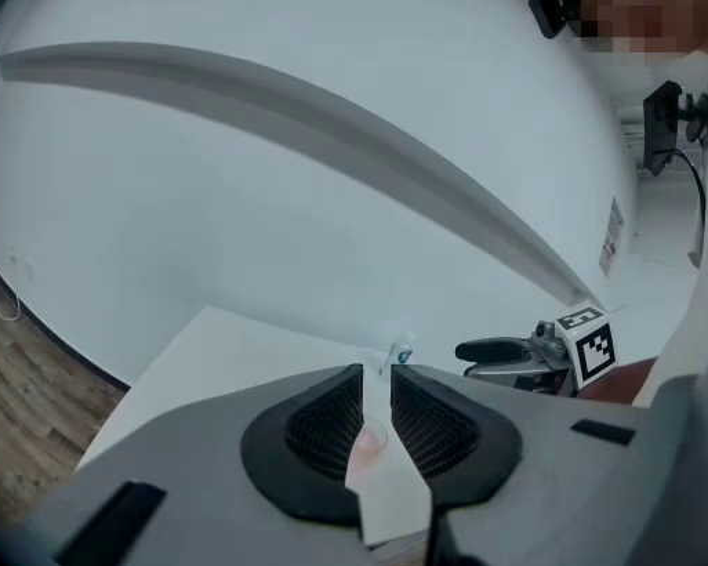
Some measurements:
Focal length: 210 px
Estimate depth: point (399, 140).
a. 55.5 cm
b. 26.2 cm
a.
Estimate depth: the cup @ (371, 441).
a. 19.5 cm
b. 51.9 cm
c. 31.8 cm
c.
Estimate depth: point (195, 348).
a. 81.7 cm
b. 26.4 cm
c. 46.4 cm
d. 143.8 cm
c.
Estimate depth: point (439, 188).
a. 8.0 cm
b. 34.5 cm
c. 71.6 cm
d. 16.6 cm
c.
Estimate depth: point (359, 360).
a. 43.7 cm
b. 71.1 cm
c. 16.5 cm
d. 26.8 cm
b.
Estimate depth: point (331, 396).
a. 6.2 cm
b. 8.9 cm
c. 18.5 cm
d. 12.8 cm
b.
